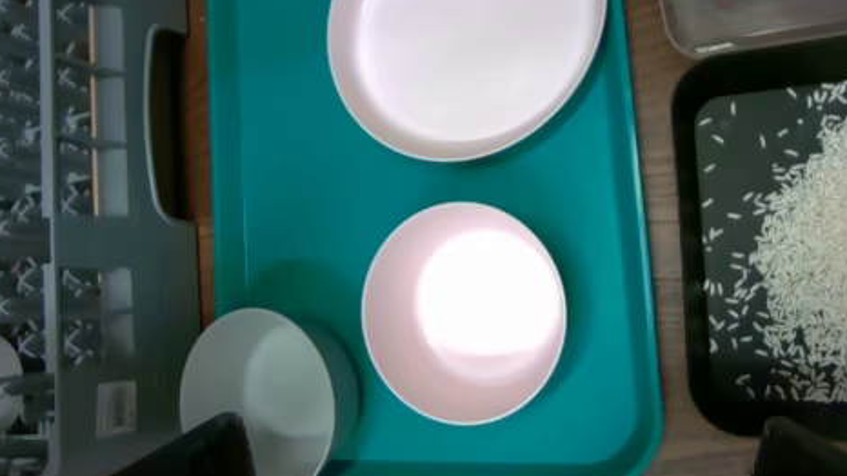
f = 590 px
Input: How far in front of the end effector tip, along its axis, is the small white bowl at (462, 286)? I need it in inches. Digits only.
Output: 9.4
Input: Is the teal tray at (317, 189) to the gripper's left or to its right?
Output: left
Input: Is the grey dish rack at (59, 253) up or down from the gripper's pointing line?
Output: down
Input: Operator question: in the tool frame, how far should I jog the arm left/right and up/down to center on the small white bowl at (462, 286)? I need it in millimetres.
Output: left 24, then down 107
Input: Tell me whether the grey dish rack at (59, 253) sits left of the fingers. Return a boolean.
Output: True
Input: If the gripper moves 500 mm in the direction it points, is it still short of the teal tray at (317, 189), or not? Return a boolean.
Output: False
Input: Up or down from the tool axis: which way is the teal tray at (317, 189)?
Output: down
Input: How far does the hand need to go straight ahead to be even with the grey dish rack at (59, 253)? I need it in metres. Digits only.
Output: 0.246
